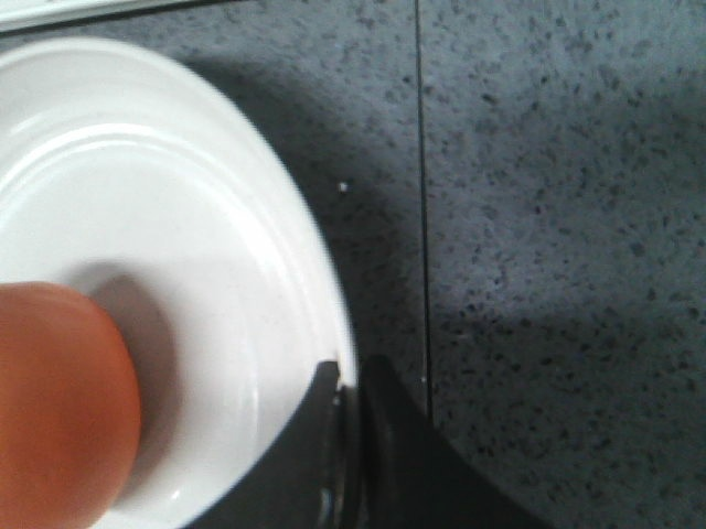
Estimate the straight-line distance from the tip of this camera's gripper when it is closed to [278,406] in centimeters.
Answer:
3.5

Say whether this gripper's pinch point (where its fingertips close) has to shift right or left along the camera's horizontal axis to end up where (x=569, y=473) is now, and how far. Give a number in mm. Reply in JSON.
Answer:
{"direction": "right", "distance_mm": 51}

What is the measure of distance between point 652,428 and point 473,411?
42mm

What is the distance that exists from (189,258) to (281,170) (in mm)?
39

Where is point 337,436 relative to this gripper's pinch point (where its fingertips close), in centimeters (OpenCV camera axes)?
(-0.5, -0.4, -3.4)

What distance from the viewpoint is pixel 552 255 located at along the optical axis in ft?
0.467

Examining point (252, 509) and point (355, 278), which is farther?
point (355, 278)

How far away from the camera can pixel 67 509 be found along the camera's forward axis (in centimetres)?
12.2

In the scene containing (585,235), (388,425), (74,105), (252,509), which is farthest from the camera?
(74,105)

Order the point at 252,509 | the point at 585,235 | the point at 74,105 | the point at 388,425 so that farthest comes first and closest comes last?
the point at 74,105, the point at 585,235, the point at 388,425, the point at 252,509

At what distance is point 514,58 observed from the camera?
15.1cm

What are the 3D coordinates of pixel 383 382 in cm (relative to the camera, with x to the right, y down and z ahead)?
(0.6, 2.4, 10.0)

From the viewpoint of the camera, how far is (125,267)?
163 mm

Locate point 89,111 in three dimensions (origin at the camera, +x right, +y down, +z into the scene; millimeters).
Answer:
(-77, -42, 163)

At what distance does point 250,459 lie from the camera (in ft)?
0.471

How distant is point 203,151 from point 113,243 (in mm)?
42

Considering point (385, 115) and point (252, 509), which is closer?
point (252, 509)

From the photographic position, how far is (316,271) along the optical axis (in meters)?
0.133

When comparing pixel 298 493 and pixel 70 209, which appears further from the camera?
pixel 70 209

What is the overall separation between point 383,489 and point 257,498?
1.9cm

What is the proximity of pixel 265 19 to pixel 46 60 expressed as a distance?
65 millimetres

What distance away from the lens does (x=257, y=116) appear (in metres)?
0.172

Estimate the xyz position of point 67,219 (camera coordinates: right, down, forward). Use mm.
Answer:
(-88, -10, 171)

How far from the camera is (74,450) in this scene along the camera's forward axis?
123 mm

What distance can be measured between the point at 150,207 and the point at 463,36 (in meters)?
0.104

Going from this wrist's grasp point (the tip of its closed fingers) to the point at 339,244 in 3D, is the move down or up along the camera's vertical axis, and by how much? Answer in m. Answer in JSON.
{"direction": "up", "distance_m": 0.034}

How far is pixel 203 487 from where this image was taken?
14.8cm
